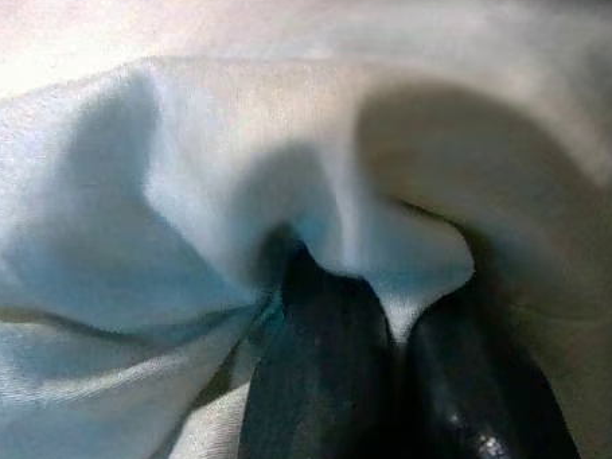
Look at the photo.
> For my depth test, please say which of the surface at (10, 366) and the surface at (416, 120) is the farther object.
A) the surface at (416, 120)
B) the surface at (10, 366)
B
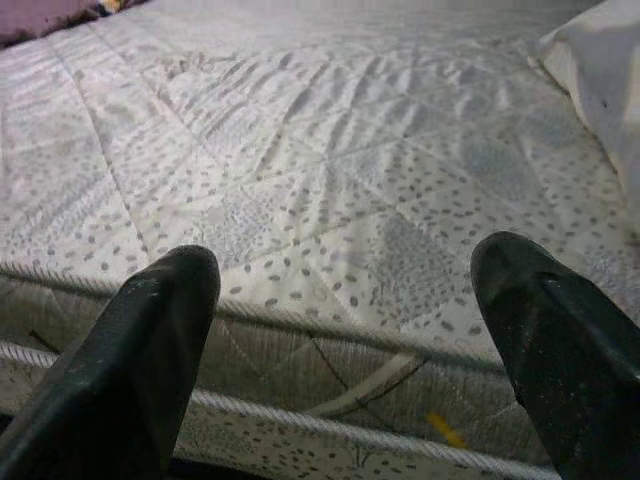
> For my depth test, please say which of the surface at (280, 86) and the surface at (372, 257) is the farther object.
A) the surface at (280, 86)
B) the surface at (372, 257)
A
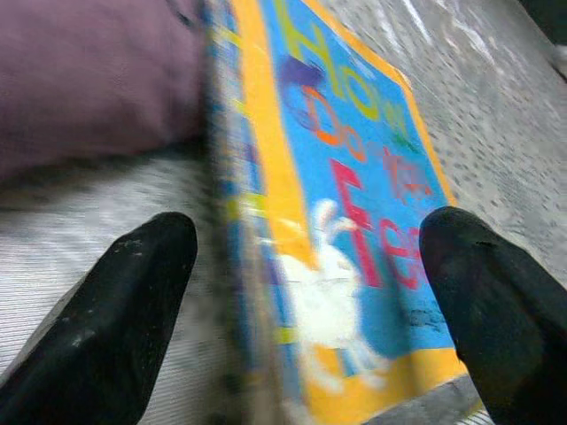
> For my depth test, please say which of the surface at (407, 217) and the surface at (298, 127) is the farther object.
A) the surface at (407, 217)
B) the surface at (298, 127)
A
